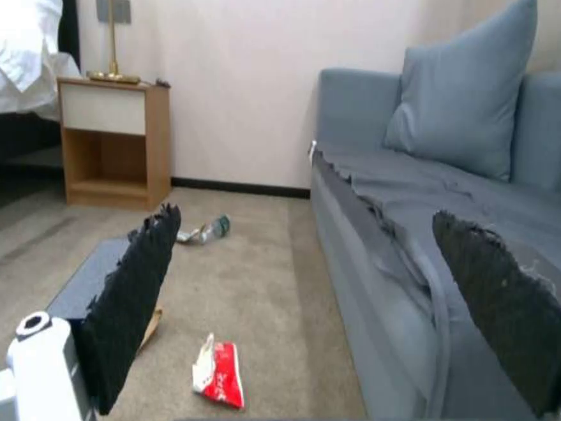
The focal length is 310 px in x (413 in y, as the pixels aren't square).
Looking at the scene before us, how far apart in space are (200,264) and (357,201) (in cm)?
62.9

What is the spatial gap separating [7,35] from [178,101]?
0.772 m

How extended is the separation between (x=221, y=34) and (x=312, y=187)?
820mm

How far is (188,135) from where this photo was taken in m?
1.834

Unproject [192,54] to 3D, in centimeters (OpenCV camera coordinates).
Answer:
(-49.4, -65.6, 175.4)

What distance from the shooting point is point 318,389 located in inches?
27.85

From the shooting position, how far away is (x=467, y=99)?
3.882ft

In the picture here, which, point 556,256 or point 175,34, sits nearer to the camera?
point 556,256

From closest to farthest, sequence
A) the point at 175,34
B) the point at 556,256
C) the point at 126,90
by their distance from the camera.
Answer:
the point at 556,256 → the point at 126,90 → the point at 175,34

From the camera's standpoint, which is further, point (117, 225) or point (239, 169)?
point (239, 169)

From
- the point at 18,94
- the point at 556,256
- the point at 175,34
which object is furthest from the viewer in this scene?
the point at 175,34

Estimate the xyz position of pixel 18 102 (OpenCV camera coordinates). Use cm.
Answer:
(-100.2, -31.0, 119.1)

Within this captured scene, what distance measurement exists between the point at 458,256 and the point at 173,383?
70.4 centimetres

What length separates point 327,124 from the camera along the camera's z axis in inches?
66.44

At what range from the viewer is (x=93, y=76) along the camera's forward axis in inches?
55.69

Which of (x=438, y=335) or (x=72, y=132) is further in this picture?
(x=72, y=132)

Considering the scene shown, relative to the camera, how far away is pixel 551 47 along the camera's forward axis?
1.150 m

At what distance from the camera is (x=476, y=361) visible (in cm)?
36.9

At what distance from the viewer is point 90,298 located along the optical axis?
2.82 inches

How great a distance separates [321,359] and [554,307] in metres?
0.768

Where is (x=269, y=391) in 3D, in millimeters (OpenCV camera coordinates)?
(-24, 306, 690)

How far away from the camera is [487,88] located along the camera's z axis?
1126mm

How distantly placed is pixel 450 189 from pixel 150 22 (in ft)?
5.377
